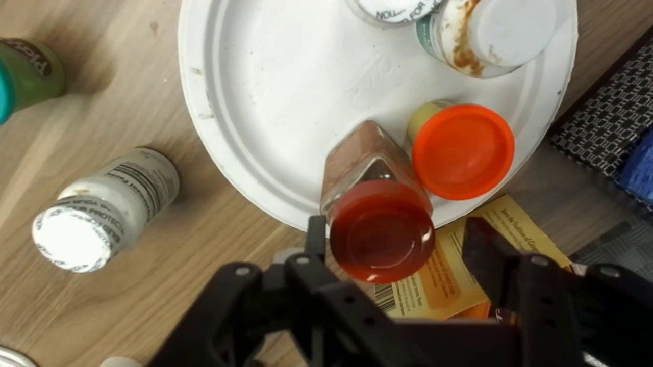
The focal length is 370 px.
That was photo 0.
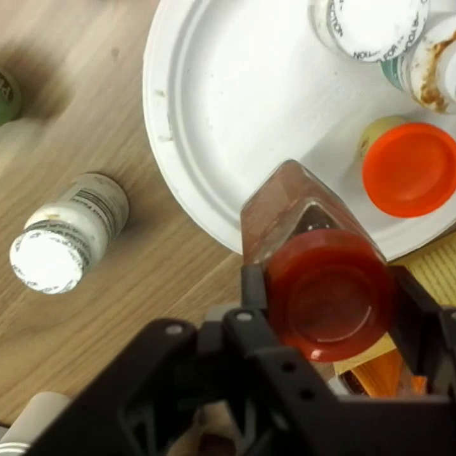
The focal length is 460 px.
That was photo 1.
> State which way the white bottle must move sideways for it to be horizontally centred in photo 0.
Right.
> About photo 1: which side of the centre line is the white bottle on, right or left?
Left.
